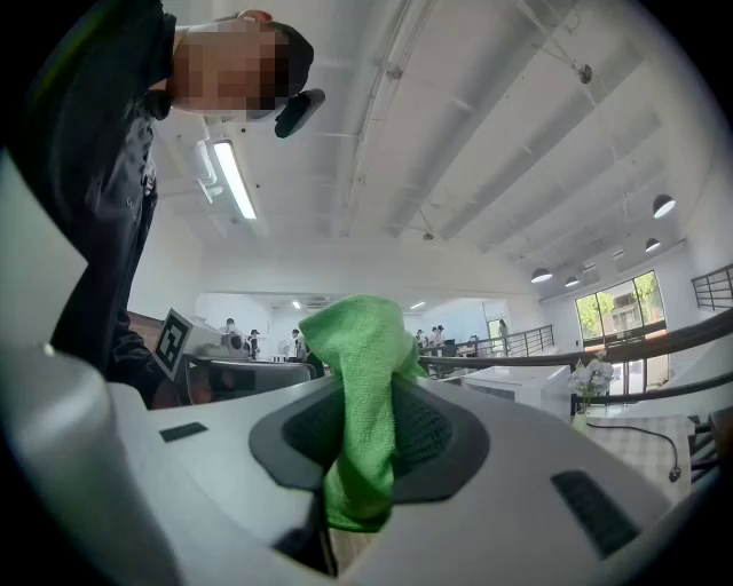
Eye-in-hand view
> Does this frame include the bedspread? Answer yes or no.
No.
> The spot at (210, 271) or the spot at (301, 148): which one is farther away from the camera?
spot at (210, 271)
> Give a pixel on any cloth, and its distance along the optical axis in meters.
(361, 395), 0.09 m
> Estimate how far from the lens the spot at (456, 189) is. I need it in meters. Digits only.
2.66
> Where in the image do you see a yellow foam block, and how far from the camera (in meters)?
Yellow foam block not found.
